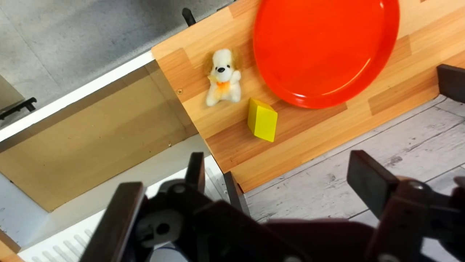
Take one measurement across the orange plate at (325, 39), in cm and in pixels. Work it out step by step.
True span ≈ 16.5 cm
Edges: (254, 54), (390, 54)
Span in the image = 390 − 254 = 136 px
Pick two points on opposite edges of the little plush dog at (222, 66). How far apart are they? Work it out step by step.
True span ≈ 5.8 cm
Edges: (222, 49), (224, 99)
Span in the image = √((224 − 222)² + (99 − 49)²) = 50 px
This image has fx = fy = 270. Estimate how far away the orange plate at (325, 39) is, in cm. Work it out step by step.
Depth = focal length × true span / span in the image = 270 × 16.5 / 136 = 32.8 cm
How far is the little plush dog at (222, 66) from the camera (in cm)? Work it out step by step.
Depth = focal length × true span / span in the image = 270 × 5.8 / 50 = 31.3 cm
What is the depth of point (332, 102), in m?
0.346
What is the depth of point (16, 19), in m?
0.782
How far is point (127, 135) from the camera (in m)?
0.455
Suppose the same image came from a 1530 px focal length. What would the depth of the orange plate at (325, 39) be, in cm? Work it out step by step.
Depth = focal length × true span / span in the image = 1530 × 16.5 / 136 = 185.6 cm
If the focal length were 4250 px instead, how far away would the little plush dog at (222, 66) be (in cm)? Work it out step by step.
Depth = focal length × true span / span in the image = 4250 × 5.8 / 50 = 493.0 cm
